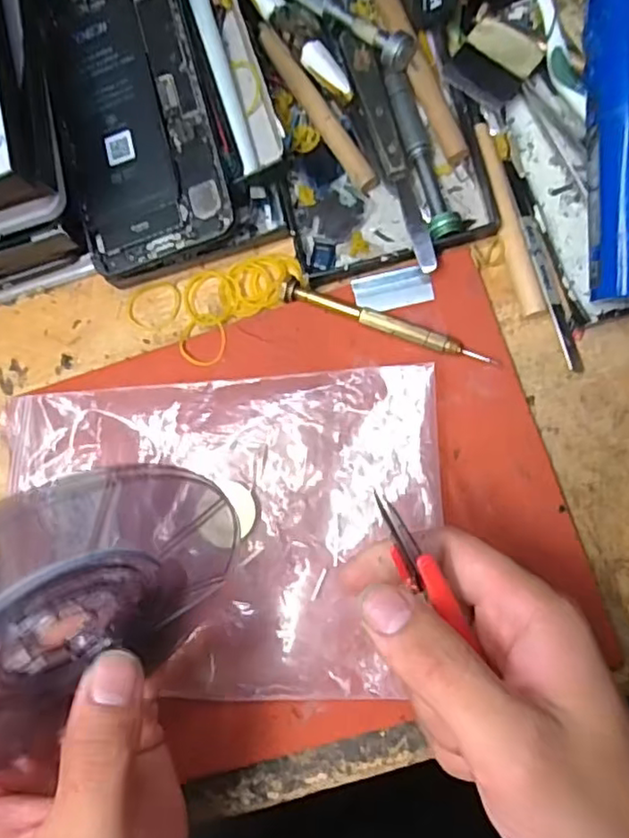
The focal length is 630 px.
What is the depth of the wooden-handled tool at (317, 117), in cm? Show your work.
Opposite edges: (259, 24), (371, 190)
Physical size parallel to the image plane ≈ 10.1 cm
Size in the image = √((371 - 259)² + (190 - 24)²) = 200 px
Depth = focal length · physical size / size in the image = 630 · 10.1 / 200 = 31.8 cm
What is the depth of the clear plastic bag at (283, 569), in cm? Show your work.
Opposite edges: (8, 487), (440, 487)
Physical size parallel to the image plane ≈ 20.4 cm
Size in the image = 440 - 8 = 432 px
Depth = focal length · physical size / size in the image = 630 · 20.4 / 432 = 29.8 cm
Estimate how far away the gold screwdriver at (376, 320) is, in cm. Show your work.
Opposite edges: (283, 284), (496, 365)
Physical size parallel to the image plane ≈ 11.0 cm
Size in the image = √((496 - 283)² + (365 - 284)²) = 228 px
Depth = focal length · physical size / size in the image = 630 · 11.0 / 228 = 30.4 cm
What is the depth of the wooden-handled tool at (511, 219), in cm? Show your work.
Opposite edges: (476, 123), (535, 315)
Physical size parallel to the image plane ≈ 9.7 cm
Size in the image = √((535 - 476)² + (315 - 123)²) = 201 px
Depth = focal length · physical size / size in the image = 630 · 9.7 / 201 = 30.4 cm
